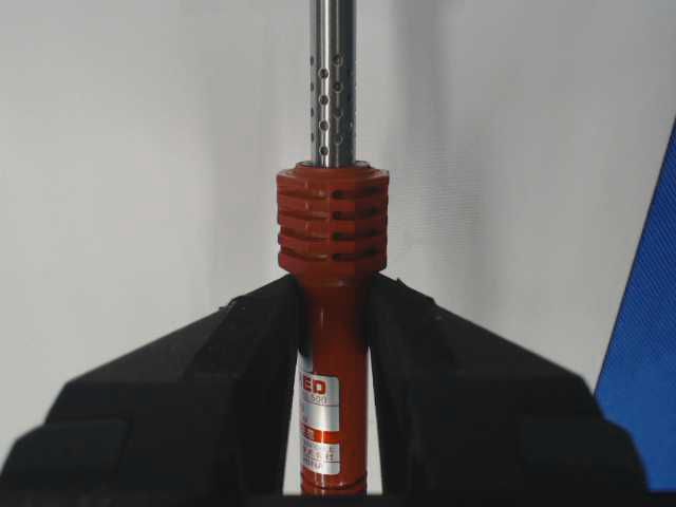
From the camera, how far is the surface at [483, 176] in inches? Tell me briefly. 8.3in.
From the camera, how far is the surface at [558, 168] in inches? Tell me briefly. 8.3in.
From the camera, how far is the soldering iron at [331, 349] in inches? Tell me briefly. 6.0in.
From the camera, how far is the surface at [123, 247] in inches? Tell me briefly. 8.2in.
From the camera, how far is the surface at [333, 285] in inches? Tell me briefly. 5.8in.
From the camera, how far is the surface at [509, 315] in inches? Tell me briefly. 9.3in.
